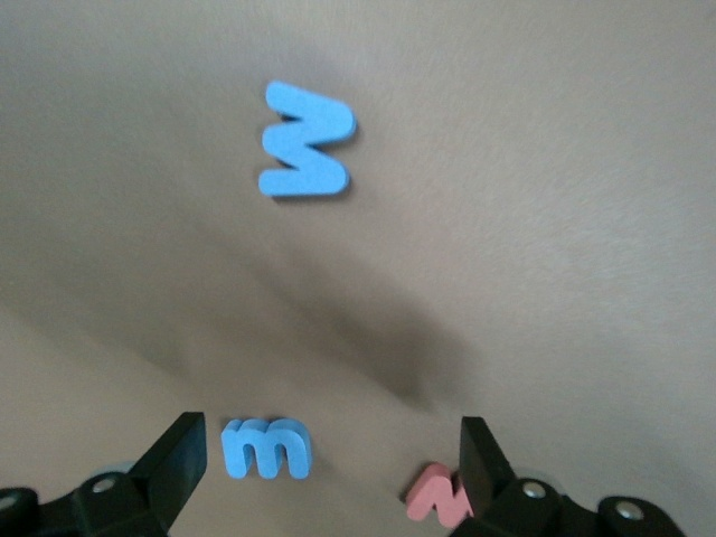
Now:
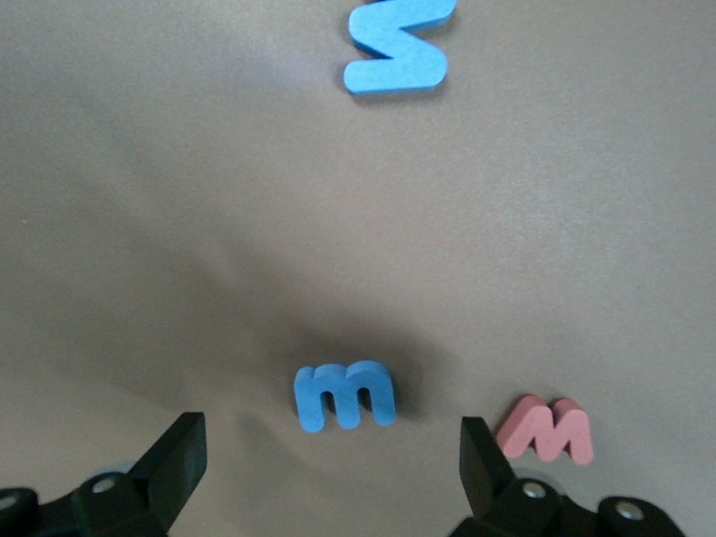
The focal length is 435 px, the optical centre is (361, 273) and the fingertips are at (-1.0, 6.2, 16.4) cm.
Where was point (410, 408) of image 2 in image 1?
[324, 465]
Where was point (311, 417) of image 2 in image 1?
[236, 465]
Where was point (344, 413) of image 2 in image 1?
[263, 464]
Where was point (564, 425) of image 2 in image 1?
[462, 496]
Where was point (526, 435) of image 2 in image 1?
[427, 501]
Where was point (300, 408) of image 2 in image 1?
[226, 456]
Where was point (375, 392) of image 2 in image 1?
[290, 449]
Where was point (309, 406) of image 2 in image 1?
[234, 455]
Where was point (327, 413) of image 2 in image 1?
[249, 463]
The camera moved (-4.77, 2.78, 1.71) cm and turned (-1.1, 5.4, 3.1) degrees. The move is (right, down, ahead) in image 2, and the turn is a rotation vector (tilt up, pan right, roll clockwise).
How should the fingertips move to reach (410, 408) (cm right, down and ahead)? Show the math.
Match in image 1: (324, 465)
Lens distortion: small
Corrected for the turn = (324, 465) rotated by (1.1, -5.4, -3.1) degrees = (293, 460)
Parallax in x = 293 - 410 = -117 px
Pixels from centre = 293 - 361 = -68 px
Depth = (focal length * move right - pixels from centre * move ahead) / parallax = (435 * (-4.77) - (-68) * 1.71) / (-117) = (-2074.95 - (-116.28)) / (-117) = -1958.67 / (-117) = 16.7 cm
Right of the camera = (x - centre x) * depth / focal length = (410 - 361) * 16.7 / 435 = 1.9 cm
Down from the camera = (y - centre y) * depth / focal length = (408 - 273) * 16.7 / 435 = 5.2 cm
From the fingertips = (right, down, depth) - fingertips = (1.9, 5.2, 16.7) - (-1.0, 6.2, 16.4) = (2.9, -1.0, 0.3) cm
Between the fingers? maybe
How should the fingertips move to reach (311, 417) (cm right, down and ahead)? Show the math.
Match in image 1: (236, 465)
Lens distortion: small
Corrected for the turn = (236, 465) rotated by (1.1, -5.4, -3.1) degrees = (202, 469)
Parallax in x = 202 - 311 = -109 px
Pixels from centre = 202 - 361 = -159 px
Depth = (focal length * move right - pixels from centre * move ahead) / parallax = (435 * (-4.77) - (-159) * 1.71) / (-109) = (-2074.95 - (-271.89)) / (-109) = -1803.06 / (-109) = 16.5 cm
Right of the camera = (x - centre x) * depth / focal length = (311 - 361) * 16.5 / 435 = -1.9 cm
Down from the camera = (y - centre y) * depth / focal length = (417 - 273) * 16.5 / 435 = 5.5 cm
From the fingertips = (right, down, depth) - fingertips = (-1.9, 5.5, 16.5) - (-1.0, 6.2, 16.4) = (-0.9, -0.7, 0.1) cm
Between the fingers? yes
